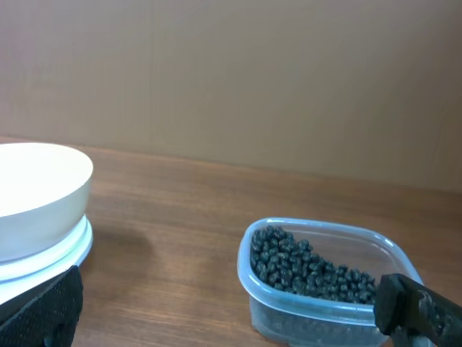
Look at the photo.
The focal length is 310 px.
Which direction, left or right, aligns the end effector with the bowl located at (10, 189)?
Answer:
left
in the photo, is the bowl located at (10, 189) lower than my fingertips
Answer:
no
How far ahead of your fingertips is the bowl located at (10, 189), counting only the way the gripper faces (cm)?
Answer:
25.6
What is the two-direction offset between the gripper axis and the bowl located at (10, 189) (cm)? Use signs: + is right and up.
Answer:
[-27.1, -10.1]
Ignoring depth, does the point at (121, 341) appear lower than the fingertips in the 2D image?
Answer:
yes
